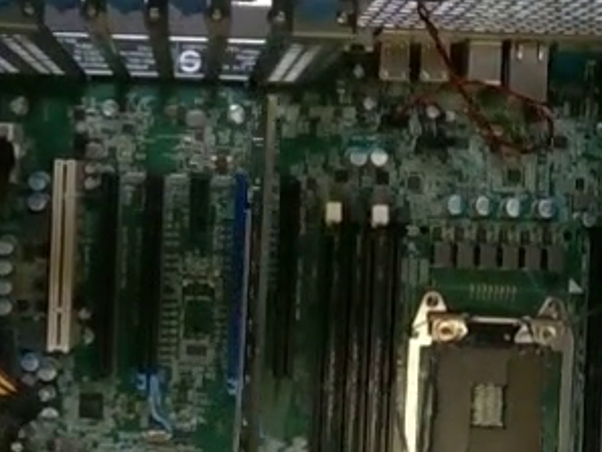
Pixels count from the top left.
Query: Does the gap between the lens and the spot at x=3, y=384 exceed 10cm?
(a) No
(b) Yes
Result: b
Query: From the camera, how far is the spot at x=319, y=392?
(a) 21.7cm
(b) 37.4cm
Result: b
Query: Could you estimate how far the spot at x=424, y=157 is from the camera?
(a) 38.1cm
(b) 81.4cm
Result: a
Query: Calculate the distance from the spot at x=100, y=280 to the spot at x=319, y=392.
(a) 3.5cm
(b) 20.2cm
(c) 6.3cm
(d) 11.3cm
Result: d
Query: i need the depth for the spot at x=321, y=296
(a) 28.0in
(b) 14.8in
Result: b
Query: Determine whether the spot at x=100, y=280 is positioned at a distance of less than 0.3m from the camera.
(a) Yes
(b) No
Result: b
